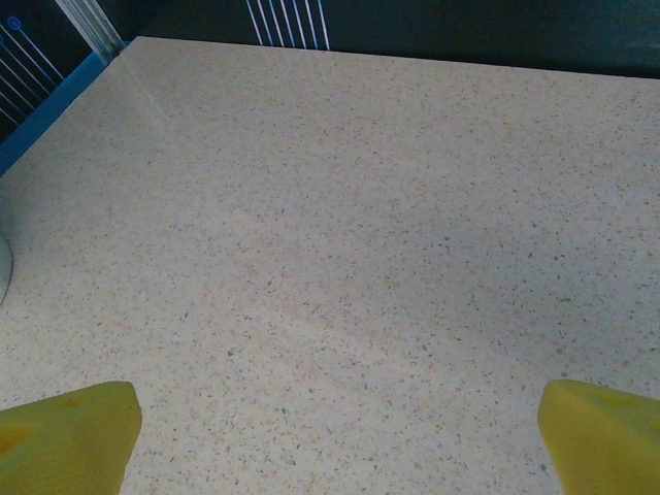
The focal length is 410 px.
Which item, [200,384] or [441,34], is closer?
[200,384]

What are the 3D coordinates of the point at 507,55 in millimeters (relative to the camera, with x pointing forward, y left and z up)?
(473, -208, 232)

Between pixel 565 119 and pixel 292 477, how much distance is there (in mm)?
427

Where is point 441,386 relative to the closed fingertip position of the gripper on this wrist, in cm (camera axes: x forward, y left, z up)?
(21.5, -8.3, -6.9)

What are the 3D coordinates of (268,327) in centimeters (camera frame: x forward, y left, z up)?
(36.1, 5.6, -6.8)

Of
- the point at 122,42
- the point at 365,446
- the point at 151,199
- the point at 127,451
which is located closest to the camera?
the point at 127,451

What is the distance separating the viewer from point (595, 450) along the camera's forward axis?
7.5 centimetres

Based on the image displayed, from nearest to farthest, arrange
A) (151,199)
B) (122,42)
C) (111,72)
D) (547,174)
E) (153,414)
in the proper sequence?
(153,414) → (547,174) → (151,199) → (111,72) → (122,42)

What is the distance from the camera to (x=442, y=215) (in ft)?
1.267

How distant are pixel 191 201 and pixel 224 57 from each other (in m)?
0.274

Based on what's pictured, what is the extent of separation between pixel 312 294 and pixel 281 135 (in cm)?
21.9

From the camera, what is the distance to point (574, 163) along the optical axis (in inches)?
15.26

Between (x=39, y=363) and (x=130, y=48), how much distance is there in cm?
53.4

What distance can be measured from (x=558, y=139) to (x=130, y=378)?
47.2 centimetres

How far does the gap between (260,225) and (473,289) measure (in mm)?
219

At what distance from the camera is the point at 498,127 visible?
429mm

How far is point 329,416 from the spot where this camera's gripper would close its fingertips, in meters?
0.239

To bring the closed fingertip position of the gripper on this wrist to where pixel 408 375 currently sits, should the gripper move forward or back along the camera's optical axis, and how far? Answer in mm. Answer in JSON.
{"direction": "forward", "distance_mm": 224}

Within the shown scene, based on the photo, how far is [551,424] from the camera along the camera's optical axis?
89mm

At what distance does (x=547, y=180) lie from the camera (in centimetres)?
38.4

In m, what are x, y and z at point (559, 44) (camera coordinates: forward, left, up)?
(0.441, -0.252, 0.228)

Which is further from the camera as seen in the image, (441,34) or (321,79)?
(321,79)

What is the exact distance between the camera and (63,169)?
1.762ft

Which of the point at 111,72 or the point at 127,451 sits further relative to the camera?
the point at 111,72

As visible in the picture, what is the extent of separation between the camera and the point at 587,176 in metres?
0.378

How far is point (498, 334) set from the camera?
1.049 feet

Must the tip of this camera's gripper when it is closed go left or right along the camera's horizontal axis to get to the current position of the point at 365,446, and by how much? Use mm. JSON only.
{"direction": "right", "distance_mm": 24}
